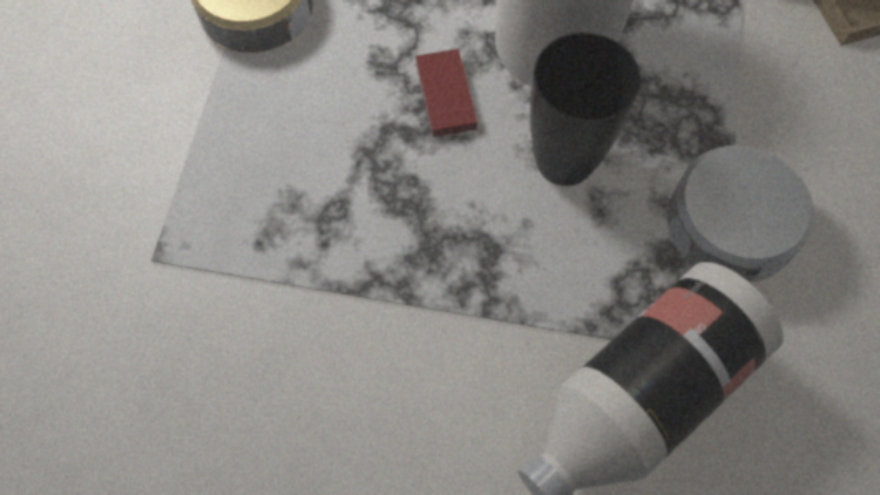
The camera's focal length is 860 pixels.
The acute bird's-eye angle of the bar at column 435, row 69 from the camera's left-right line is 79°.
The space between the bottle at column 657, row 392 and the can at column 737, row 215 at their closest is 1.6 cm.
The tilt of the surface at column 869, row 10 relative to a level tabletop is 0°.
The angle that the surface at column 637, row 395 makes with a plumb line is 90°.
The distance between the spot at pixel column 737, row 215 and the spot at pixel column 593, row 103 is 11.5 cm.
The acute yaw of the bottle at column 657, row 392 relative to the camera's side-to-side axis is 41°.
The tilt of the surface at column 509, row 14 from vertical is 2°.
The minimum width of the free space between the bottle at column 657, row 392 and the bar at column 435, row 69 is 17.3 cm.
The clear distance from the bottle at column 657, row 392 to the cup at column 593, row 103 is 8.7 cm.
